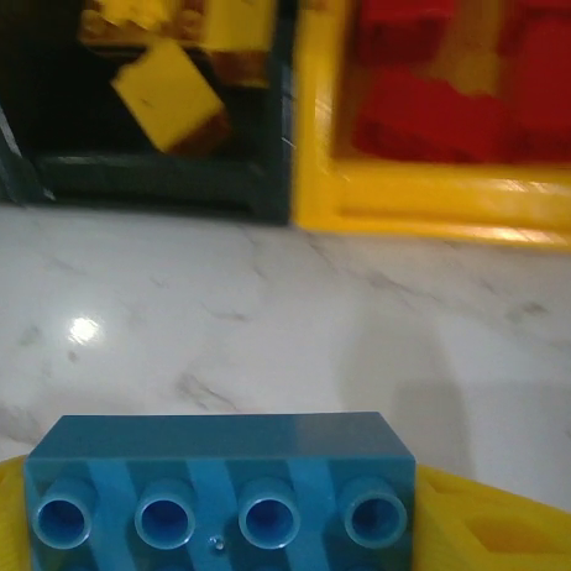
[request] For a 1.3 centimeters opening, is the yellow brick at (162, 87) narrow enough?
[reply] no
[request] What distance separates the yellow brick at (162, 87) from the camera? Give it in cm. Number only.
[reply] 20.0
